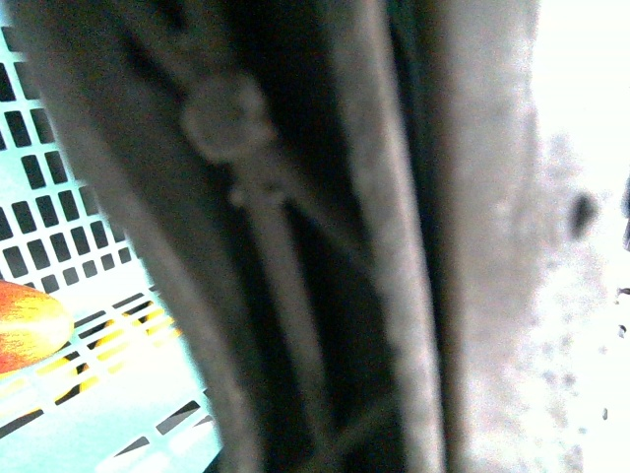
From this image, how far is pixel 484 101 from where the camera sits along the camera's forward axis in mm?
58
